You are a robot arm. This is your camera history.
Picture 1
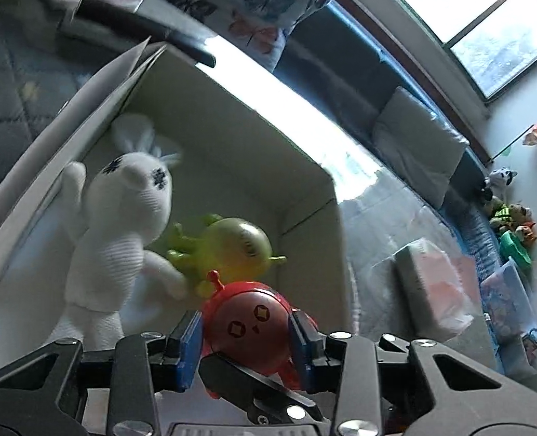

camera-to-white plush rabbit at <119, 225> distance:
189 millimetres
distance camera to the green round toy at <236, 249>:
232 millimetres
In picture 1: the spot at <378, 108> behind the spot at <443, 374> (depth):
1891 millimetres
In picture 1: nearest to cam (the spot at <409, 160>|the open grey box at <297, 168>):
The open grey box at <297, 168>
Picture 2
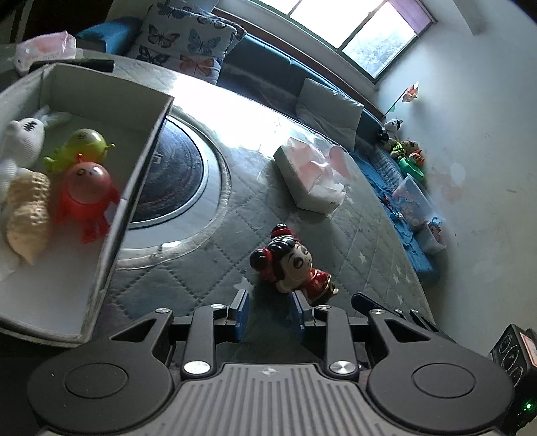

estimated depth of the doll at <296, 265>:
230 millimetres
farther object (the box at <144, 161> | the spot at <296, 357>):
The spot at <296, 357>
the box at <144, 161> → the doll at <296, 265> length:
160 millimetres
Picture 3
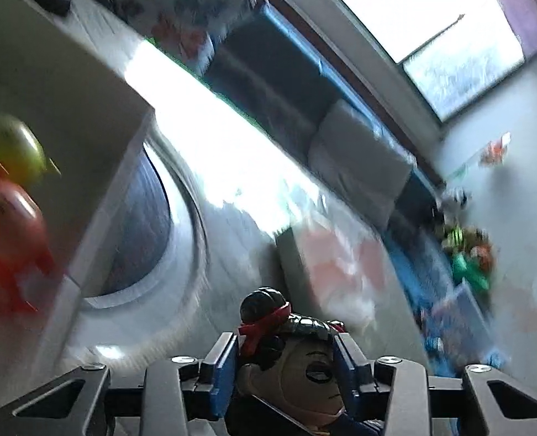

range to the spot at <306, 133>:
2024 millimetres
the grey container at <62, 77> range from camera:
273 millimetres
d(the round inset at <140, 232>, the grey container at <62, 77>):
138 millimetres
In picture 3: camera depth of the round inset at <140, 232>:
313 millimetres
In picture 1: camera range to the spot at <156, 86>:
288 millimetres
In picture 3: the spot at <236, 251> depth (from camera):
396 millimetres
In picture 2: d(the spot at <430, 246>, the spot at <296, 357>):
1769 millimetres
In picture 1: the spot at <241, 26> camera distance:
1397 millimetres
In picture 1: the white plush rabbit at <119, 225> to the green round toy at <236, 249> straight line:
73 millimetres
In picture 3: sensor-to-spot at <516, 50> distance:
2657 millimetres
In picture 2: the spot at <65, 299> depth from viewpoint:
133 millimetres
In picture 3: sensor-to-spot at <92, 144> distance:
305 millimetres
